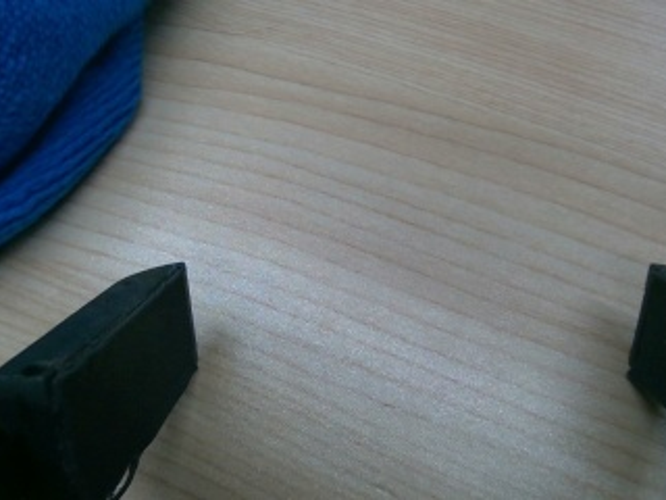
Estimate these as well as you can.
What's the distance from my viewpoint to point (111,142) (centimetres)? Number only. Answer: 12.7
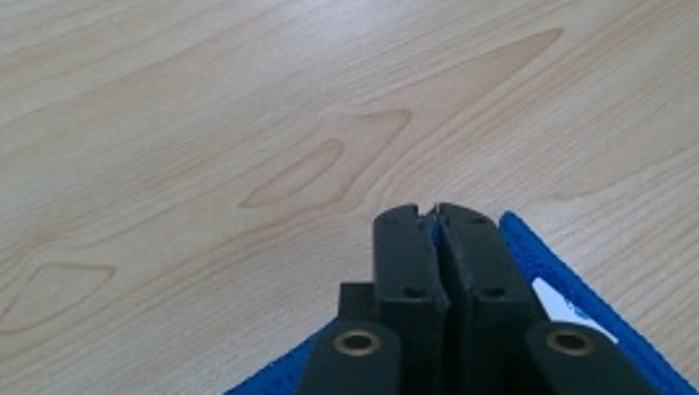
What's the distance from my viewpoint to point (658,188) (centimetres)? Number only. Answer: 17.0
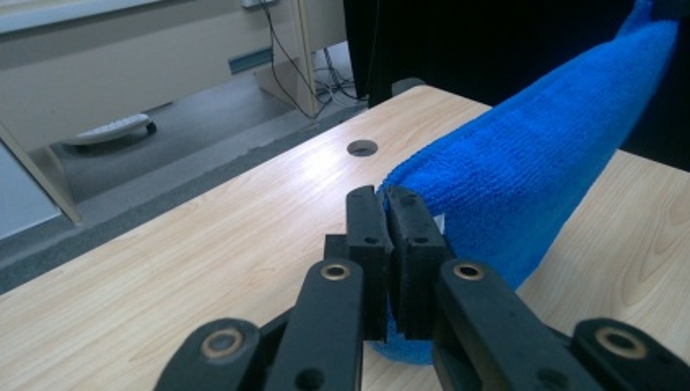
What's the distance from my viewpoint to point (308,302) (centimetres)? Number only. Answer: 6.2
